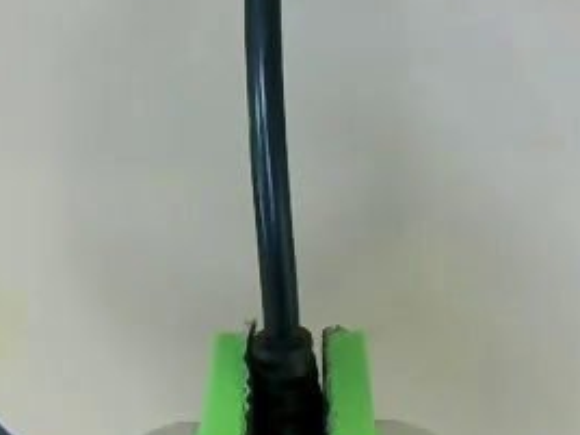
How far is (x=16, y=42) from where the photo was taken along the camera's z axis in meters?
0.274

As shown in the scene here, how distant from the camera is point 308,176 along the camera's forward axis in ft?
0.872

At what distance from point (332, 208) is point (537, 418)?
10.6cm

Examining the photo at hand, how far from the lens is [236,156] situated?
26.8 cm

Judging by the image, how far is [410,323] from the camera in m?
0.267

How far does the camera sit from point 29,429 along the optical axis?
0.291 m

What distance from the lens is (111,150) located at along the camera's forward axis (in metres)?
0.274

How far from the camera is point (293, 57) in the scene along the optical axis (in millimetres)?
261

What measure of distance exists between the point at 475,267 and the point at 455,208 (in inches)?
0.84

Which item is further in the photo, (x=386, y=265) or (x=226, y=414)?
(x=386, y=265)

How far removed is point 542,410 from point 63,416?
0.586 feet

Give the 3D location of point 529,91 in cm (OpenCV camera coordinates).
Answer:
(8.0, -4.1, 25.1)

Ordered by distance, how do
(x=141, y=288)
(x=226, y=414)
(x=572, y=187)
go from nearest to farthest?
1. (x=226, y=414)
2. (x=572, y=187)
3. (x=141, y=288)

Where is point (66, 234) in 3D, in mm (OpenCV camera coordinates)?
(-82, 7, 280)

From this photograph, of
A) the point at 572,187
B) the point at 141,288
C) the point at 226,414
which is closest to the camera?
the point at 226,414

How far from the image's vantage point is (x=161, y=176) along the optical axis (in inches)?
10.72

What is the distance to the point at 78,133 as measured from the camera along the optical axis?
0.901 ft

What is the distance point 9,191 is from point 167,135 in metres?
0.066

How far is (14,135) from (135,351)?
92 mm

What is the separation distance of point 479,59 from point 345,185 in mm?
62

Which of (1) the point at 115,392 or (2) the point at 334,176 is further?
(1) the point at 115,392

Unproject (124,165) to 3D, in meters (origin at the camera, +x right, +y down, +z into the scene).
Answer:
(-0.059, -0.018, 0.274)
